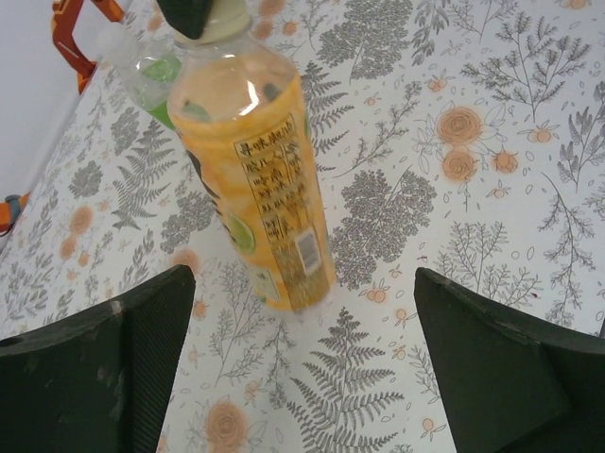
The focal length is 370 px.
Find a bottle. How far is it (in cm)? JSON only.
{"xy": [236, 104], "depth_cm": 14.8}
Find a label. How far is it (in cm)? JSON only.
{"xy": [257, 158], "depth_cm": 16.2}
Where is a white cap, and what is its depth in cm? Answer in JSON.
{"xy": [230, 19], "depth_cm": 13.3}
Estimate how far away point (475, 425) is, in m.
0.094
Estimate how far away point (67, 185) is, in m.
0.536
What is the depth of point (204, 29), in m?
0.132
